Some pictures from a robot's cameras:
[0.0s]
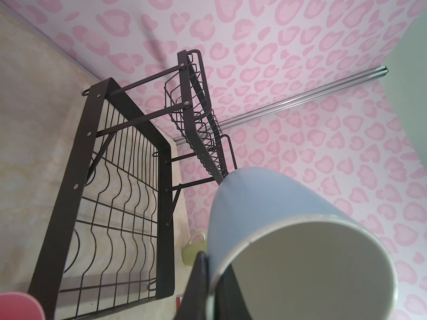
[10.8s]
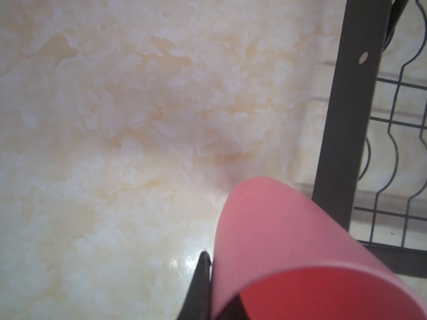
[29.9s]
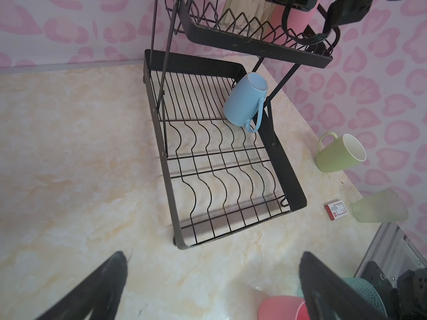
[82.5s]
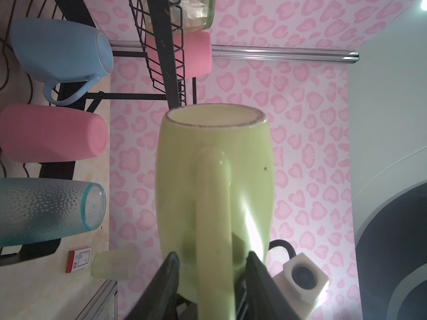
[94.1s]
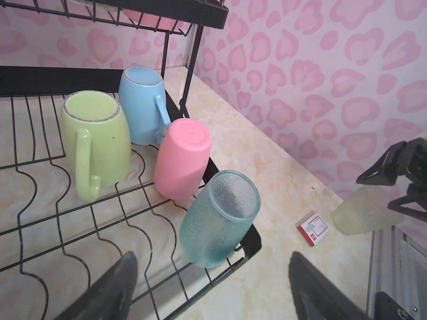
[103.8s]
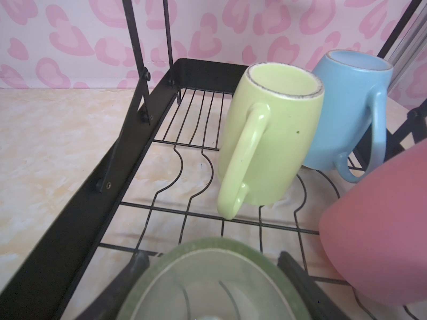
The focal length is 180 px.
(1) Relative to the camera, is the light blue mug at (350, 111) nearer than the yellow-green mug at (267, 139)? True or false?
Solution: False.
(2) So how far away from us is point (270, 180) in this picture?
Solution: 15.4cm from the camera.
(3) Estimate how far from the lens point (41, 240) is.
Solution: Point (41, 240) sits about 10.1cm away.
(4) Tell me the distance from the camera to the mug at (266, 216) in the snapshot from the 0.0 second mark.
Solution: It's about 7.3cm away.
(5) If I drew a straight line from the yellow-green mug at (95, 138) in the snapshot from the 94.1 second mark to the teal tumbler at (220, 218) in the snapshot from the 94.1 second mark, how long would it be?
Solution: Best guess: 16.3cm.
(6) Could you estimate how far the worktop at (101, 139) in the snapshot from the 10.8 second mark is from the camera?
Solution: It's about 19.8cm away.
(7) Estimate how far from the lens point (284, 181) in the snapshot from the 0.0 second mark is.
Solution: It's about 10.0cm away.
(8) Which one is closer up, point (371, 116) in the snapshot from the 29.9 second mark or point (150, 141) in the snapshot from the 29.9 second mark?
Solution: That would be point (150, 141) in the snapshot from the 29.9 second mark.
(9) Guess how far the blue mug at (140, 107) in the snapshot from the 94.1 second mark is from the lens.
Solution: It's 27.9cm away.
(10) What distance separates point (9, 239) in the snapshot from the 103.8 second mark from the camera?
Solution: It's about 16.9cm away.
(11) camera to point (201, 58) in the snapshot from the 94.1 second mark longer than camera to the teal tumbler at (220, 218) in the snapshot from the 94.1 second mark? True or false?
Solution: True.
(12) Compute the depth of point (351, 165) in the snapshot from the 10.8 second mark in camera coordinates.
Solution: About 14.3cm.
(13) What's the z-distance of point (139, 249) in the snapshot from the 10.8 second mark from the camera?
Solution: Depth: 20.5cm.
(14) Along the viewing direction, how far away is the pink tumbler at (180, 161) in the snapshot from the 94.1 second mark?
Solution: Approximately 23.1cm.
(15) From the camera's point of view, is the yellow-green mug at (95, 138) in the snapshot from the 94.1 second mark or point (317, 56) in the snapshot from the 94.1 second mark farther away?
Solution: Point (317, 56) in the snapshot from the 94.1 second mark, it's more distant.
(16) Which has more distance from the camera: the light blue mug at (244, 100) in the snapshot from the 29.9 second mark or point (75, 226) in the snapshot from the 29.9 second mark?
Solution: The light blue mug at (244, 100) in the snapshot from the 29.9 second mark is deeper.
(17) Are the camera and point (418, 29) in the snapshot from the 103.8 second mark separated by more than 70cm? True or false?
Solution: False.
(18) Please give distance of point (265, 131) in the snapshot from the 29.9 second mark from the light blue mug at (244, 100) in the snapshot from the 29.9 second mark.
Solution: 10.4cm
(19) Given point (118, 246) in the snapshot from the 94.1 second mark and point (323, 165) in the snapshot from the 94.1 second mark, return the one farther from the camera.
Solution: point (323, 165) in the snapshot from the 94.1 second mark
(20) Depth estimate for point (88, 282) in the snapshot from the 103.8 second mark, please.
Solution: Estimated at 13.9cm.
